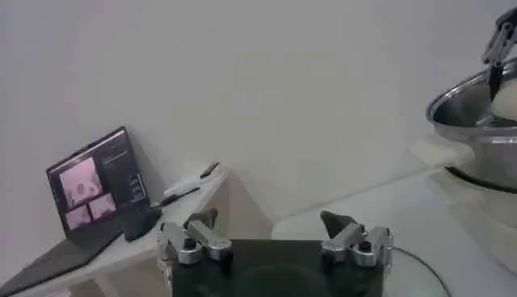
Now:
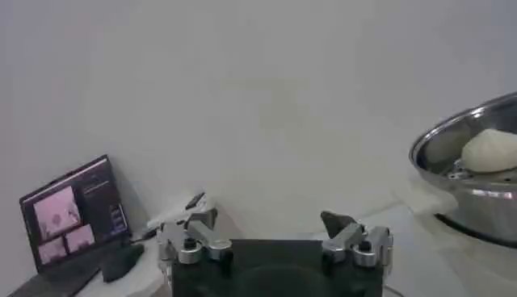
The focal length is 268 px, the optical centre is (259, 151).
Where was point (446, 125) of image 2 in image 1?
[468, 84]
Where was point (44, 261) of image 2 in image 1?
[71, 227]
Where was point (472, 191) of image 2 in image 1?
[491, 139]
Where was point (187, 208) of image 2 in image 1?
[201, 177]
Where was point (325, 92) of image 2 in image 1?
[341, 58]
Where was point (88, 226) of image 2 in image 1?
[109, 195]
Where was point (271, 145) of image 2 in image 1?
[285, 114]
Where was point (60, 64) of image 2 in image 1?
[77, 36]
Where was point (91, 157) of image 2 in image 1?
[110, 129]
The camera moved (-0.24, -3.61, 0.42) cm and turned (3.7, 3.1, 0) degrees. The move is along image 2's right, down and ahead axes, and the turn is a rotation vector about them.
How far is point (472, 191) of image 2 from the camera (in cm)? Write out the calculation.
Match in image 1: (491, 139)
Lens distortion: small
Corrected for the turn = (491, 139) rotated by (-3.7, -3.1, 0) degrees = (467, 156)
Parallax in y = 156 - 191 = -35 px
Pixels from centre = 156 - 151 = 5 px
Depth = (focal length * move down - pixels from centre * move ahead) / parallax = (268 * (-3.61) - 5 * 0.42) / (-35) = (-967.48 - 2.1) / (-35) = -969.58 / (-35) = 27.7 cm
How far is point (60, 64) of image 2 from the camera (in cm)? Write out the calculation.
Match in image 1: (77, 36)
Lens distortion: small
Corrected for the turn = (77, 36) rotated by (-3.7, -3.1, 0) degrees = (60, 52)
Parallax in y = 52 - 64 = -12 px
Pixels from centre = 52 - 151 = -99 px
Depth = (focal length * move down - pixels from centre * move ahead) / parallax = (268 * (-3.61) - (-99) * 0.42) / (-12) = (-967.48 - (-41.58)) / (-12) = -925.9 / (-12) = 77.2 cm
